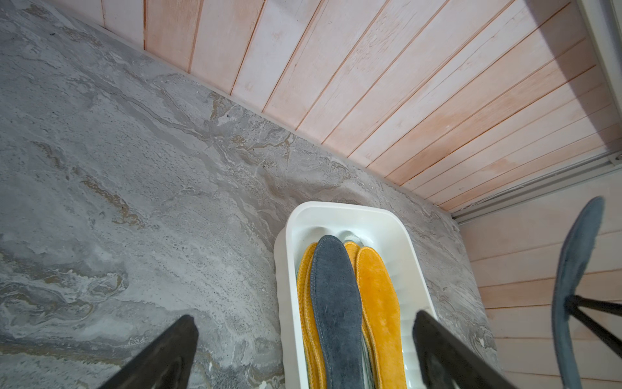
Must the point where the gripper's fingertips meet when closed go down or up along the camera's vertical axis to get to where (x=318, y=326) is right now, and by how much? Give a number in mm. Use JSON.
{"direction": "down", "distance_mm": 81}

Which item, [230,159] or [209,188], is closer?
[209,188]

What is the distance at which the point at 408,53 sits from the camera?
34.3 cm

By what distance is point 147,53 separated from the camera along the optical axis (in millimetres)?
322

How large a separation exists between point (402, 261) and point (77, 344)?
1.286 feet

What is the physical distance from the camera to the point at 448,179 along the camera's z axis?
0.581 metres

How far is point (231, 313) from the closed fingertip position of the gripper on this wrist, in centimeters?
18.9

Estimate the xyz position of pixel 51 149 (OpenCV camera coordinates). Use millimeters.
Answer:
(-255, -47, 218)

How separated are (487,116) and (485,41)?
0.150 metres

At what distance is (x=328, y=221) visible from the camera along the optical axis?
332 mm

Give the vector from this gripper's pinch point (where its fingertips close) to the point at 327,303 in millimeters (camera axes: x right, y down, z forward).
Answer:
(26, 67, 167)

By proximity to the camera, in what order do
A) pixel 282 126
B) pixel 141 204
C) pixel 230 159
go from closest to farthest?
pixel 141 204, pixel 230 159, pixel 282 126

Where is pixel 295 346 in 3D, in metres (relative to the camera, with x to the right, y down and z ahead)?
(-0.009, 0.129, 0.204)

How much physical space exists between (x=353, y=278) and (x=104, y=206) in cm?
30.1

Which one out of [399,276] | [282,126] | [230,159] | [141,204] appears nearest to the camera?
[141,204]

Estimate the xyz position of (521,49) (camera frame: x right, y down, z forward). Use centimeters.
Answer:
(33.4, -21.7, 33.7)

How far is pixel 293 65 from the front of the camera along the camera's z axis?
1.176 ft

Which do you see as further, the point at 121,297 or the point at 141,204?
the point at 141,204

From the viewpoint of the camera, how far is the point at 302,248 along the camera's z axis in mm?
322

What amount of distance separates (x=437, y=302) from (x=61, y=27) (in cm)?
73.6

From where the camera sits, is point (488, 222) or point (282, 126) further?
point (488, 222)

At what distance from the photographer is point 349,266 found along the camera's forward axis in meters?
0.308

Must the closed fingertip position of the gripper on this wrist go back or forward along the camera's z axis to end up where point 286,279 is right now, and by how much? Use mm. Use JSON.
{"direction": "forward", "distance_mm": 138}

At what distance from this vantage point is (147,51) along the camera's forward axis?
343 mm

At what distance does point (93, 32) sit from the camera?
28.8 cm

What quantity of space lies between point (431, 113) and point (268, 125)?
12.54 inches

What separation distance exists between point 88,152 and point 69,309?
147mm
